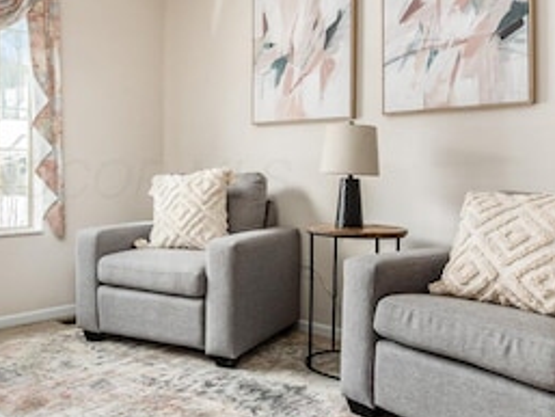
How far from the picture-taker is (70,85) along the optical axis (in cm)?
381

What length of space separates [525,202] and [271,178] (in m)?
1.71

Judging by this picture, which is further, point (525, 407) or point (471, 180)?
point (471, 180)

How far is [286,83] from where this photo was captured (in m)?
3.81

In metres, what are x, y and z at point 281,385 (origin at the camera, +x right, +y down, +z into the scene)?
(0.00, 0.78, 2.84)

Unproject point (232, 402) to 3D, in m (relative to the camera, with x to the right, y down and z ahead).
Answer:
(-0.20, 0.79, 2.58)

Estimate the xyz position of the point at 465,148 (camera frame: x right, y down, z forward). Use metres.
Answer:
(0.87, -0.30, 3.22)

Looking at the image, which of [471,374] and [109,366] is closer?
[471,374]

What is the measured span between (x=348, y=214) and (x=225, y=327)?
0.82 meters

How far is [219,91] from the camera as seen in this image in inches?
164

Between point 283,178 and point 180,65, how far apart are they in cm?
120

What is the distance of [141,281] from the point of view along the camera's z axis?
3165mm

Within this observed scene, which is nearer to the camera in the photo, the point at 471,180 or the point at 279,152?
the point at 471,180

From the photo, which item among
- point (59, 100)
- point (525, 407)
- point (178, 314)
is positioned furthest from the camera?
point (59, 100)

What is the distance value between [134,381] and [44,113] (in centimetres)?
178

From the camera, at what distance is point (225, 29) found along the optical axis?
4105 millimetres

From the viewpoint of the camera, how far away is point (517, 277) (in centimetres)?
236

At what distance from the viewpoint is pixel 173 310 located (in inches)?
122

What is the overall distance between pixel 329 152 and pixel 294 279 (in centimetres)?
87

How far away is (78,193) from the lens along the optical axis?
3.93 metres

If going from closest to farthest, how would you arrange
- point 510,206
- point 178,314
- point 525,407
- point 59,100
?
point 525,407 → point 510,206 → point 178,314 → point 59,100

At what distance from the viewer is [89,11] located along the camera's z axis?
12.8ft

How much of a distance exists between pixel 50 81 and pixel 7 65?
279mm
